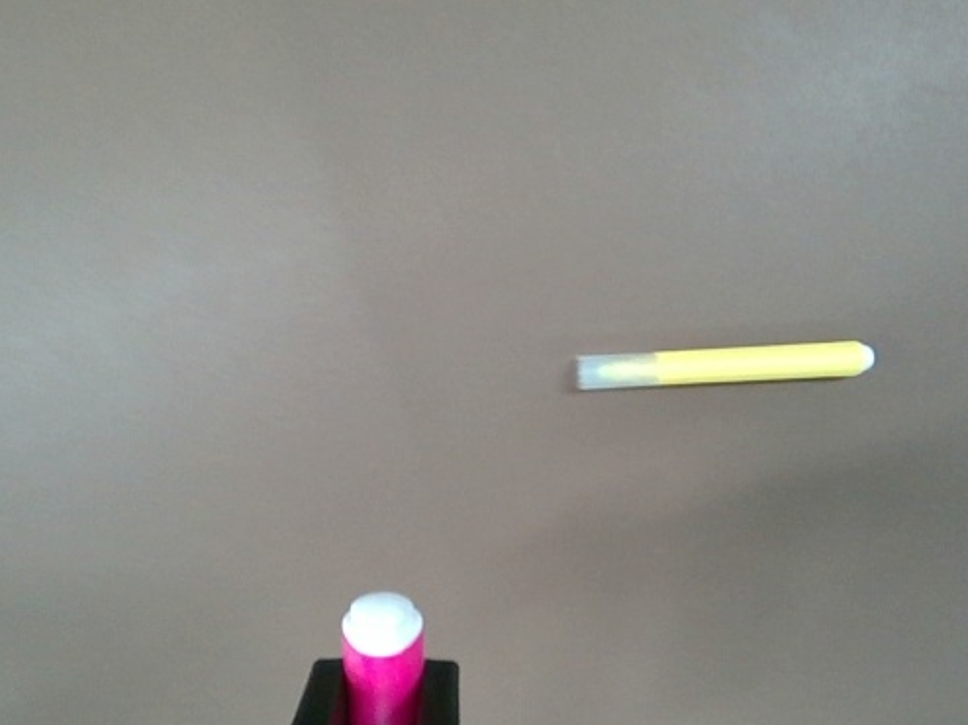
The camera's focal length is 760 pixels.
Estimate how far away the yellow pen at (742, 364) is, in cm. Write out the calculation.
Actual size: about 13.6 cm
Edge pixels: (573, 373), (874, 358)
Apparent size = sqrt((874 - 573)^2 + (373 - 358)^2) = 301 px
Distance from the camera = focal length * actual size / apparent size = 760 * 13.6 / 301 = 34.3 cm
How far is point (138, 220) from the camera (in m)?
0.354
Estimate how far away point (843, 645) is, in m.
0.370
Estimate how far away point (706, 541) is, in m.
0.365
